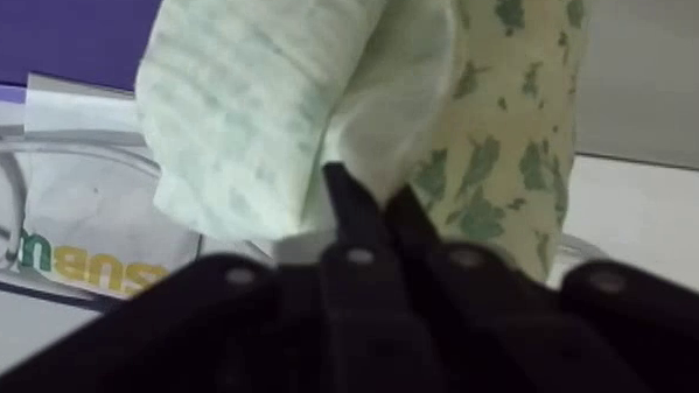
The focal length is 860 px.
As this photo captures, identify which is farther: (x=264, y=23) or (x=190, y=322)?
(x=264, y=23)

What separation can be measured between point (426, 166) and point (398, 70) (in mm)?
22

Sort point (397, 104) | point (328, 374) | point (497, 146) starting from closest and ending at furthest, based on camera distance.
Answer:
1. point (328, 374)
2. point (397, 104)
3. point (497, 146)

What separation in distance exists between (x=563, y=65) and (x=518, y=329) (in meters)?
0.126

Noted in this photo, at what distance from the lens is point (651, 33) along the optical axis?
1.573ft

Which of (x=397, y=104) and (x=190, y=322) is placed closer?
(x=190, y=322)

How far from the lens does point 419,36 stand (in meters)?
0.195

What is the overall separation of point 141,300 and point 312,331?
2.5cm

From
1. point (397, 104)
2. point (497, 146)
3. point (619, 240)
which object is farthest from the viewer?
point (619, 240)

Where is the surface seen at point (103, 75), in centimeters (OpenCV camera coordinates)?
(-14.8, -7.3, 49.9)

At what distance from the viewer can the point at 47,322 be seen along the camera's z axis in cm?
60.2

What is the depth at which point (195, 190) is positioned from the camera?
0.194 meters

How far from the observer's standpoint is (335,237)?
0.478 feet

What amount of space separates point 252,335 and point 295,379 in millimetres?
13

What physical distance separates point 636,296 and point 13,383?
0.083m

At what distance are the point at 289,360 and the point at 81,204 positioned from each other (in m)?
0.442

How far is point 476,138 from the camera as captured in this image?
0.656 feet

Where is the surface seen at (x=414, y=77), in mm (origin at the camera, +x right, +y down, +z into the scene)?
(14, -26, 188)

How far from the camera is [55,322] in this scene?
23.69 inches

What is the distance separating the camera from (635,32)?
0.479 meters

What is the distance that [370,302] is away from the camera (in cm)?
11.7

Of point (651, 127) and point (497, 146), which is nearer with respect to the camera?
point (497, 146)

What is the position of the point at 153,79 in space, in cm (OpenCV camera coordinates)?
(-4.9, -2.9, 20.7)
